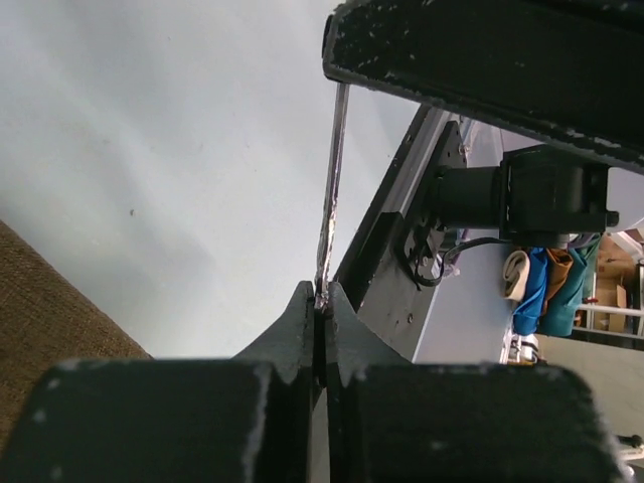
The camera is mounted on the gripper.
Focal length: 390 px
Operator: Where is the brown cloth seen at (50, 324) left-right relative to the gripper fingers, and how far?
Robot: Left: 0.081 m.
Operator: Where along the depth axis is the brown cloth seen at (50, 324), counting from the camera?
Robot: 0.118 m.
